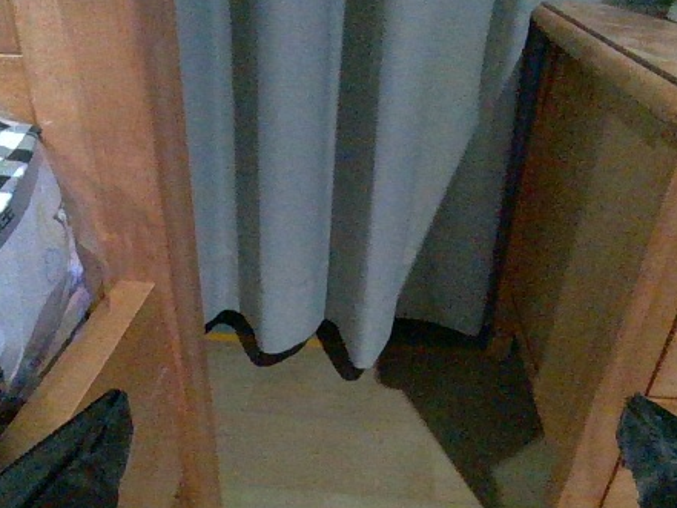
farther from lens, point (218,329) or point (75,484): Point (218,329).
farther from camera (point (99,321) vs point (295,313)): Point (295,313).
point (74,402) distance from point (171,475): 159 millimetres.
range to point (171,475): 379 millimetres.
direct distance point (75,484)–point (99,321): 240 millimetres.
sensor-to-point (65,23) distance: 275 millimetres.
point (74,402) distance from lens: 242 millimetres.
